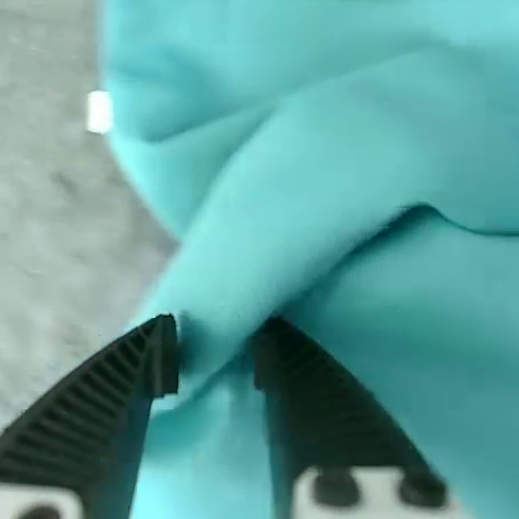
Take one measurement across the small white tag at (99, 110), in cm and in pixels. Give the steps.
True size ≈ 1.5 cm
Opposite edges: (99, 90), (99, 134)
Apparent size = 134 - 90 = 44 px
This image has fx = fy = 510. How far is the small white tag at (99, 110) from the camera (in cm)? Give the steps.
Distance = focal length * true size / apparent size = 510 * 1.5 / 44 = 17.4 cm
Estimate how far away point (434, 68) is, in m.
0.137
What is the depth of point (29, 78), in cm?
19.4
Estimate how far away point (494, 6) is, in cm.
13.7
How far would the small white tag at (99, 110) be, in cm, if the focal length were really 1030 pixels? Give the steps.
Distance = focal length * true size / apparent size = 1030 * 1.5 / 44 = 35.1 cm
